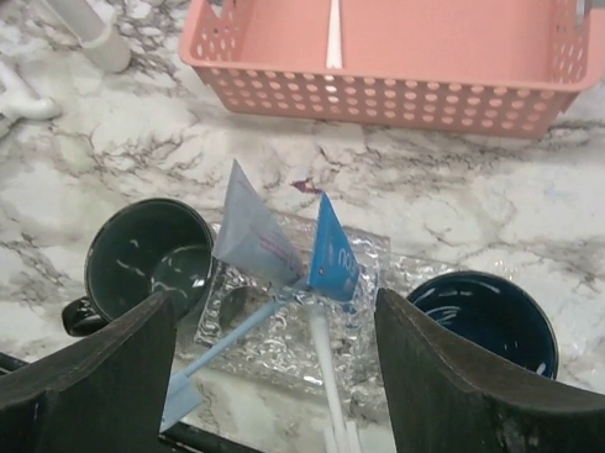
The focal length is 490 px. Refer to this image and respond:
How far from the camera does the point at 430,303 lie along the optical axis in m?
0.308

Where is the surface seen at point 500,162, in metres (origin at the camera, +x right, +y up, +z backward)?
(0.158, 0.051, -0.388)

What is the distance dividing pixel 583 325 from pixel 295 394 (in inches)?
8.36

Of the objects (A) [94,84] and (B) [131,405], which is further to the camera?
(A) [94,84]

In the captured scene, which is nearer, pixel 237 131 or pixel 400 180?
pixel 400 180

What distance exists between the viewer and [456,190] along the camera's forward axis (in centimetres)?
38.7

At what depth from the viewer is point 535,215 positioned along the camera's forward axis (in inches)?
14.60

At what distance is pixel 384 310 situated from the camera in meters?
0.134

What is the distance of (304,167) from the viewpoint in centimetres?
41.5

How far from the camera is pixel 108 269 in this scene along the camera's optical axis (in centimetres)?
33.2

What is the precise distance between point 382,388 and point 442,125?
210 millimetres

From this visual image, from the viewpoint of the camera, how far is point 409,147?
405 mm

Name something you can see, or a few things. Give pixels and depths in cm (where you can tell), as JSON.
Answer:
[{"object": "dark blue mug", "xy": [482, 317], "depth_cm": 32.8}, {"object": "blue toothpaste tube", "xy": [332, 254], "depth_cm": 24.7}, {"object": "grey-white toothpaste tube", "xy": [252, 237], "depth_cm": 25.6}, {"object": "clear tray", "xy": [366, 341]}, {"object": "light blue toothbrush", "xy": [226, 341], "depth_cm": 28.7}, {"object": "dark grey mug", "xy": [148, 262], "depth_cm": 37.9}]

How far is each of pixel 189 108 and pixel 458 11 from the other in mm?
257

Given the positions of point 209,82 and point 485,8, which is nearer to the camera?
point 209,82

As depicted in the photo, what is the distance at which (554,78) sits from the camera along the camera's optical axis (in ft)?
1.237

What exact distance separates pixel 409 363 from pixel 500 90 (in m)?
0.279

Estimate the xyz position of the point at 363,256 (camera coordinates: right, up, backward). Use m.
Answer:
(0.037, -0.018, -0.292)
